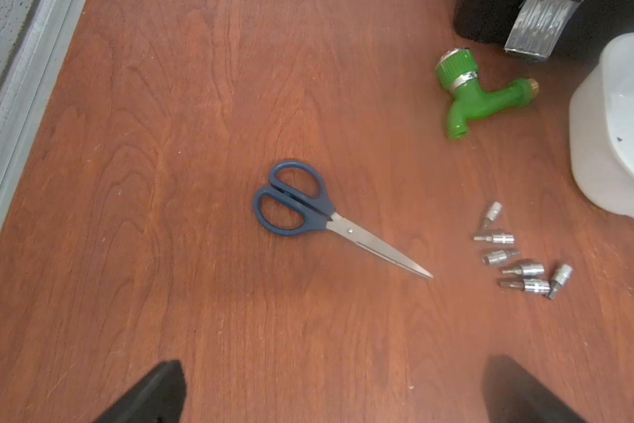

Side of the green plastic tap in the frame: right.
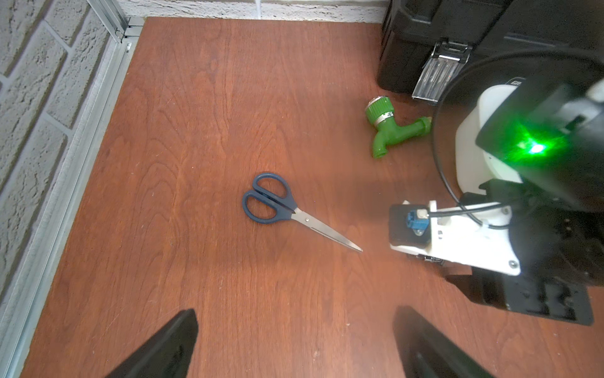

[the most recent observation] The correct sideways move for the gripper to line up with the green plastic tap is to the right.
